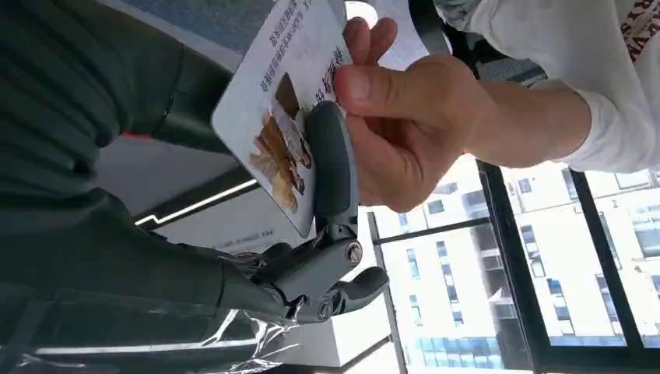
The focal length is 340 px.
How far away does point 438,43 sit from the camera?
0.858 metres

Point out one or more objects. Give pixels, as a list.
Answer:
- card [292, 93]
